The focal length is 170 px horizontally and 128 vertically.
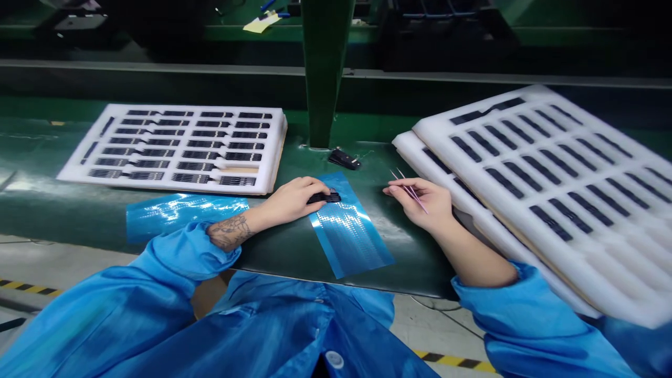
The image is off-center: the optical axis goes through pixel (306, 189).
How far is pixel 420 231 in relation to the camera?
0.326 m

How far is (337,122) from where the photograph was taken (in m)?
0.421

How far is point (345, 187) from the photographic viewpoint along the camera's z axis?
35.0 centimetres

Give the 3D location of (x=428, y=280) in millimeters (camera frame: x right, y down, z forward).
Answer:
(207, 206, 281)

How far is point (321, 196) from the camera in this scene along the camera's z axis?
318 mm

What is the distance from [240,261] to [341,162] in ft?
1.095

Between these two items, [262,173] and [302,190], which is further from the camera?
[262,173]

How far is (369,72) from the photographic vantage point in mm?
476

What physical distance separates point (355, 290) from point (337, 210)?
27.6 centimetres

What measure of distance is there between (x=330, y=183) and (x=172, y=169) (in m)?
0.317

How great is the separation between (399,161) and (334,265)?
31.9cm

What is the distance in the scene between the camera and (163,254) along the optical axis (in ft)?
0.782

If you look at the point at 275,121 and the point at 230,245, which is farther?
the point at 275,121

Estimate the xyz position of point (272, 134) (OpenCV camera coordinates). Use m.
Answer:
(-0.073, -0.152, 0.342)

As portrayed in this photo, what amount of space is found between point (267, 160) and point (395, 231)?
0.999 ft

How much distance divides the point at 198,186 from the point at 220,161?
0.073 meters

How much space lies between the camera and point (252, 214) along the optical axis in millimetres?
269

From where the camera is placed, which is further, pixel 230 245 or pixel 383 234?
pixel 383 234

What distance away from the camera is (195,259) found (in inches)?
9.24

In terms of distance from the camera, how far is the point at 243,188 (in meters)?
0.306

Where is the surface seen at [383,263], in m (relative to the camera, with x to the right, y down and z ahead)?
(0.134, 0.173, 0.291)
